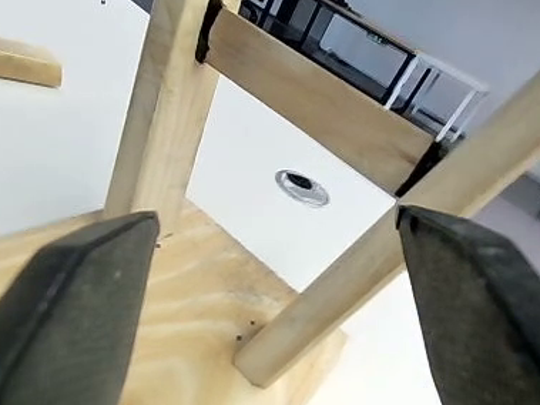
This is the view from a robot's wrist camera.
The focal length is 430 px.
**Is the wooden bar at (378,143) small enough across to fit a 0.4 in opening? Return a boolean.**
False

**how far away is the wooden bar at (378,143) from the camera in this shot
Answer in inches. Round it.**
6 in

